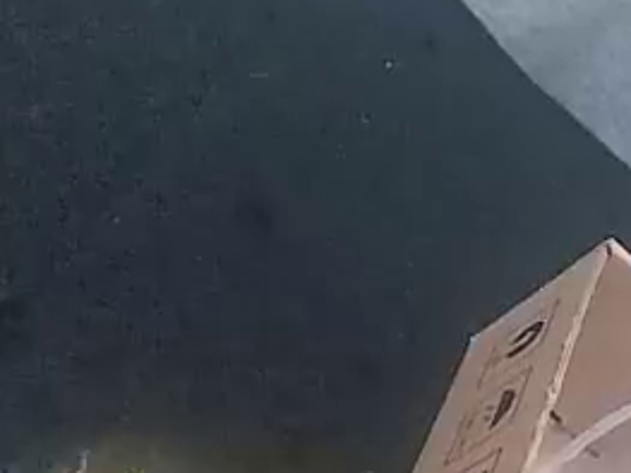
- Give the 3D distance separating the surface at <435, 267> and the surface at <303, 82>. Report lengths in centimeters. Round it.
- 7 cm
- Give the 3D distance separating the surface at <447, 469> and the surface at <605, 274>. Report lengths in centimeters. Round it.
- 7 cm
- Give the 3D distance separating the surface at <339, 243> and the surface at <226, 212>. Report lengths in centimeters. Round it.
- 4 cm
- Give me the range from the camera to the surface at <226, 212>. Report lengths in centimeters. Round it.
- 30 cm
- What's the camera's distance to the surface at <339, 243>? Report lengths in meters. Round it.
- 0.32 m
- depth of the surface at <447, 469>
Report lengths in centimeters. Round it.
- 27 cm
